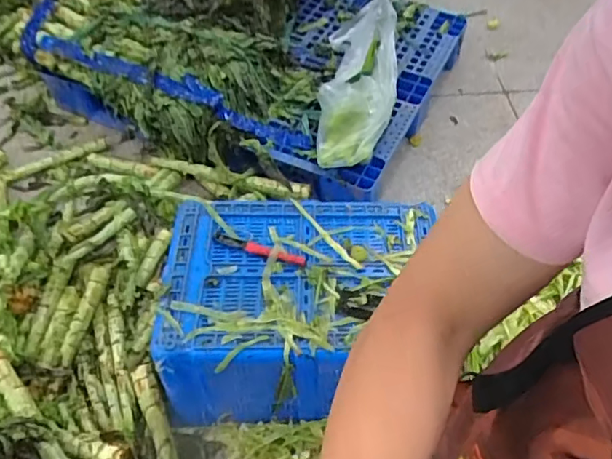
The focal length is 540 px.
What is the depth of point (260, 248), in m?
1.156
